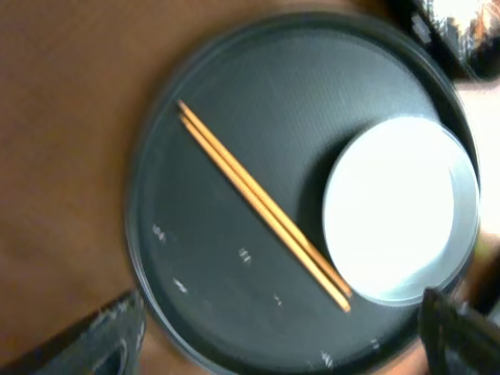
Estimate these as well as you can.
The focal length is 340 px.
Forward gap along the approach axis between gripper tips and the round black tray at pixel (307, 76)?

280 millimetres

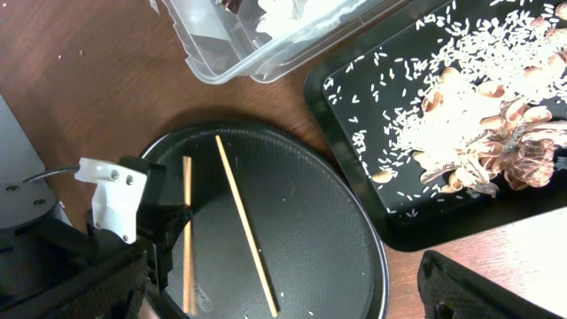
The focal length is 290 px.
Forward gap along the approach axis between gripper tips and the round black tray at pixel (320, 244)?

184 millimetres

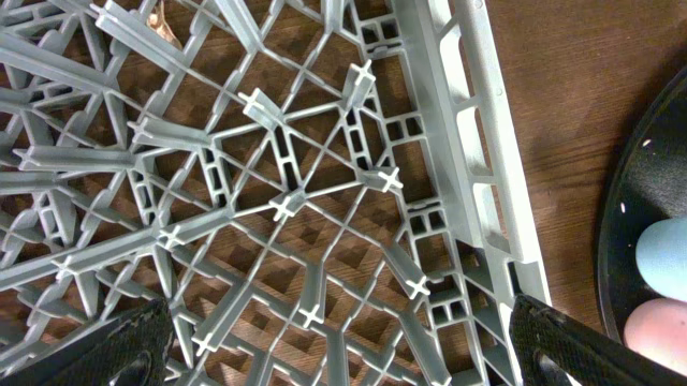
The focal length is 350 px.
Forward gap along the approach axis between gripper tips and the round black tray at pixel (647, 188)?

168 millimetres

